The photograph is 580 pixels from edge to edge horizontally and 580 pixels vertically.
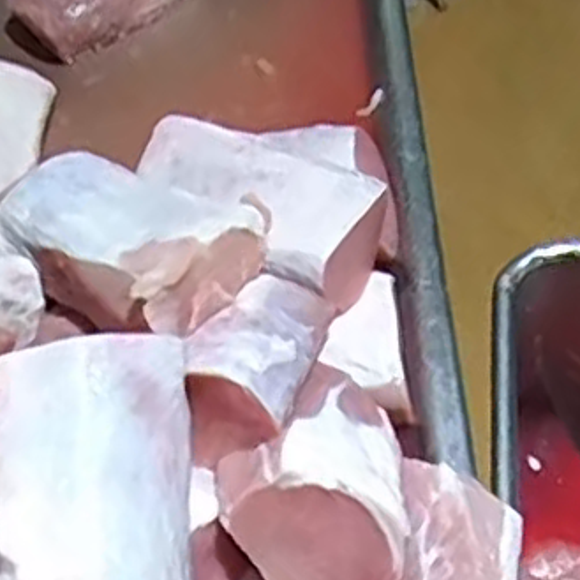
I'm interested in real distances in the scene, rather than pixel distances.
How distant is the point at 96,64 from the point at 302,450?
594 millimetres

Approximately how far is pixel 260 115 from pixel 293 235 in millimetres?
279

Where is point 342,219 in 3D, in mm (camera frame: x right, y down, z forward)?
(37, -49, 705)

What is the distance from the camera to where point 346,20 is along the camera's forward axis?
3.346ft

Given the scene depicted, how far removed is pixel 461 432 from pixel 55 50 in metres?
0.581

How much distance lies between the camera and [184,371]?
23.16 inches

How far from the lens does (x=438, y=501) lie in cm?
57.8

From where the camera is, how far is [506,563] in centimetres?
57.3

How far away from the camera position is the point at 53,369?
55.2 cm

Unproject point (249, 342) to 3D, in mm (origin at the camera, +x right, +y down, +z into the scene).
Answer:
(-24, 31, 607)

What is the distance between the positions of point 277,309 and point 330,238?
0.072 m

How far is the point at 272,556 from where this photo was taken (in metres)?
0.558

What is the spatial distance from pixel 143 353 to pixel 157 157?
0.789 ft

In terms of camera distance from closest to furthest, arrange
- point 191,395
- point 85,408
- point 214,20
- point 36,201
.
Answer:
point 85,408, point 191,395, point 36,201, point 214,20

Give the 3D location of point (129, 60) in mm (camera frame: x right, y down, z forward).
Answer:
(-161, -230, 1034)

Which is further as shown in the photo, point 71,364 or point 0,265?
point 0,265

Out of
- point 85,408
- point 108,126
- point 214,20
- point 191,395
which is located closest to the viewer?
point 85,408

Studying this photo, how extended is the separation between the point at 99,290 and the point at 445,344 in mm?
253

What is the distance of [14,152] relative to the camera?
2.895ft

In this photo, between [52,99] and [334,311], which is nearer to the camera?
[334,311]

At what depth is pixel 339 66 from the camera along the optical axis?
969mm

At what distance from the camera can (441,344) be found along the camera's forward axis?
2.413ft

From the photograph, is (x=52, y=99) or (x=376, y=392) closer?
(x=376, y=392)
